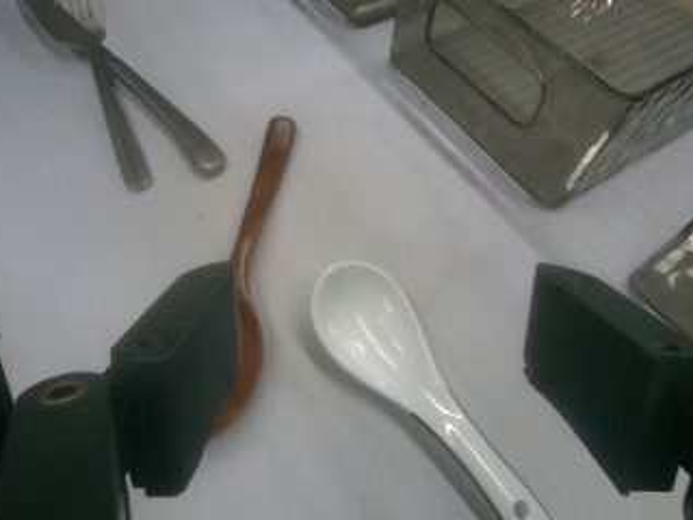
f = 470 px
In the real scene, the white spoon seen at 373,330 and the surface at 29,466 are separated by 0.155 m, point to point.
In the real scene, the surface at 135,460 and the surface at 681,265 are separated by 0.225 m, point to point.
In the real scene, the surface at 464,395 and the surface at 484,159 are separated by 0.140 m, point to point.
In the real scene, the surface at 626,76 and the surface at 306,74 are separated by 0.216 m, point to point.
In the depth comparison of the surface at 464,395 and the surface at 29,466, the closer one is the surface at 29,466.
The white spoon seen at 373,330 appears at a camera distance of 0.198 m.
